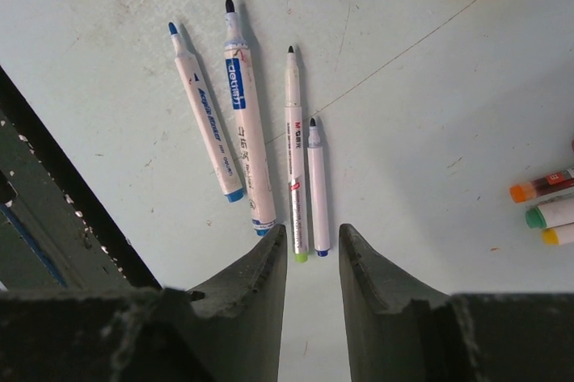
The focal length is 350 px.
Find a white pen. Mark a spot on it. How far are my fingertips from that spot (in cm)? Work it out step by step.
Where the fingertips would meet: at (311, 230), depth ≈ 14.9 cm
White pen: at (185, 59), depth ≈ 20.2 cm
Ahead = object depth - fingertip depth = 20.2 - 14.9 = 5.3 cm
Right of the fingertips ≈ -7.4 cm
Down from the fingertips ≈ -9.3 cm
Straight-line distance = √(ahead² + right² + down²) = √(5.3² + (-7.4)² + (-9.3)²) = 13.0 cm
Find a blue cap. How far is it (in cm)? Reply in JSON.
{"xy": [233, 196], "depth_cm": 22.3}
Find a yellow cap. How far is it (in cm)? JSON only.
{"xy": [549, 237], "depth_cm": 19.1}
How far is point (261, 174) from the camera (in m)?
0.211
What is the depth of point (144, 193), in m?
0.249
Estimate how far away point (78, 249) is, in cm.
27.7
